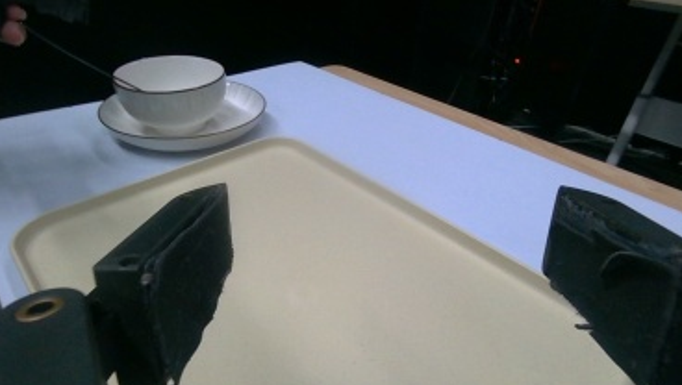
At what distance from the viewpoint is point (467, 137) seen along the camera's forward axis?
1.671 ft

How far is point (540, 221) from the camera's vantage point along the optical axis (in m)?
0.371

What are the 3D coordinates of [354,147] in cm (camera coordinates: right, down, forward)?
(1.6, -5.3, 47.0)

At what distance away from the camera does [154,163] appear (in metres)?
0.411

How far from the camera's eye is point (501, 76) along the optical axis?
1.955 meters

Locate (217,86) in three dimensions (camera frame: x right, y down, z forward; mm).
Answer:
(-129, -111, 421)

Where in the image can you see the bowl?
(169,86)

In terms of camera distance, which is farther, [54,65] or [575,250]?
[54,65]

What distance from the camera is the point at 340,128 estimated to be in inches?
19.99

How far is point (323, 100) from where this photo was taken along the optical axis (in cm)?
58.2

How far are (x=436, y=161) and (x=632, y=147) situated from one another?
175.2 cm

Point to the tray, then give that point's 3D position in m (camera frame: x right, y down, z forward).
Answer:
(373,273), at (0.024, 0.060, 0.300)

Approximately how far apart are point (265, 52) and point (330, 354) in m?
1.001

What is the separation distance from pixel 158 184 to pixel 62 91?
0.594 m

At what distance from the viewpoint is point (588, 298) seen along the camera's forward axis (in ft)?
0.238

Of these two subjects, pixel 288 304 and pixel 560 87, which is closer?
pixel 288 304

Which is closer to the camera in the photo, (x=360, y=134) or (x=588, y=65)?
(x=360, y=134)

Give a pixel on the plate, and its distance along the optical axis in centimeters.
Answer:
(234, 119), 48.0 centimeters

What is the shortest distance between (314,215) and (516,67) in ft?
6.294

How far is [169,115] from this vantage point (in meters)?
0.409
